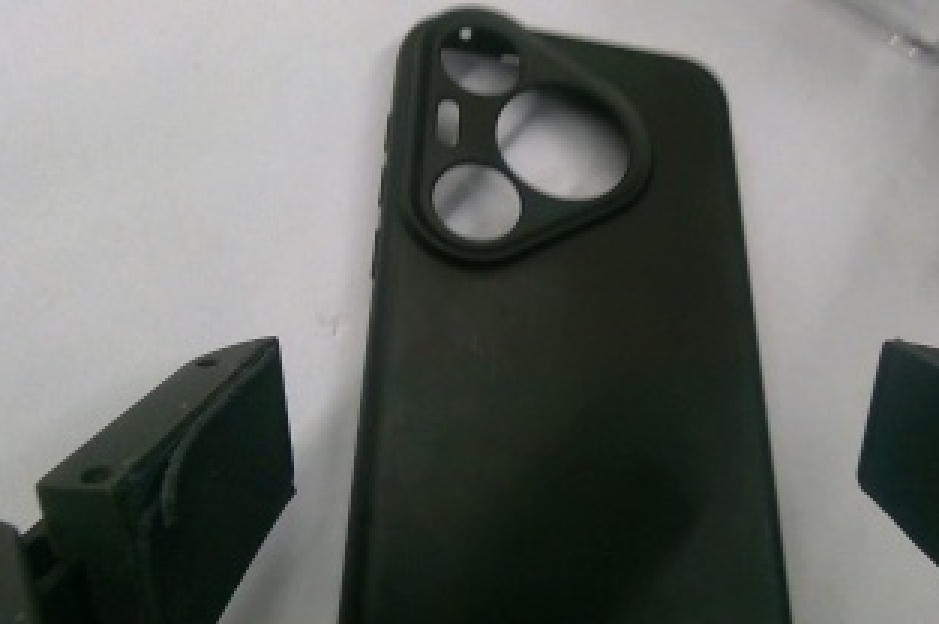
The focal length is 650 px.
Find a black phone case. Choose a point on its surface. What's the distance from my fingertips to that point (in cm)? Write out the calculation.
Where the fingertips would meet: pixel (565, 371), depth ≈ 11.2 cm
Black phone case: pixel (565, 574), depth ≈ 10.8 cm
Forward = object depth − fingertip depth = 10.8 − 11.2 = -0.4 cm
Right of the fingertips ≈ 0.0 cm
Down from the fingertips ≈ 3.4 cm
Straight-line distance = √(forward² + right² + down²) = √((-0.4)² + 0.0² + 3.4²) = 3.4 cm
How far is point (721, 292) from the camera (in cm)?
13.3
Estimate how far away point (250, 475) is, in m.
0.082
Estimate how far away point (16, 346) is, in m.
0.114
